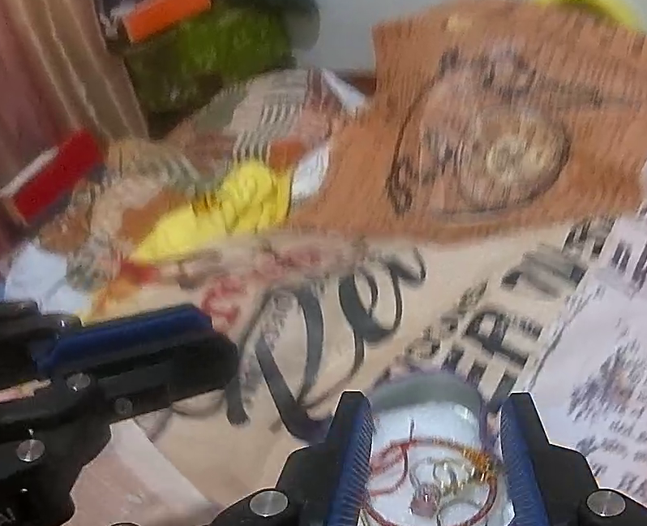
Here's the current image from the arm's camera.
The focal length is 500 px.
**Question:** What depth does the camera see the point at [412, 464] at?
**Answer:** 0.215 meters.

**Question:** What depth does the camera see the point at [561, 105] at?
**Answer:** 0.498 meters.

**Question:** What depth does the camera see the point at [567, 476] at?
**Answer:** 0.080 meters.

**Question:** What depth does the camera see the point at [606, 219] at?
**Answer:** 0.335 meters.

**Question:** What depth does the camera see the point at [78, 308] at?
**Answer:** 0.723 meters.

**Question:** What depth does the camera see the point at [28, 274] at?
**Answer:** 0.825 meters.

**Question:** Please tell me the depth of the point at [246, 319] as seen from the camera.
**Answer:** 0.351 meters.

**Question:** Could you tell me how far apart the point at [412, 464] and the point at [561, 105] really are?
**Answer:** 0.452 meters.

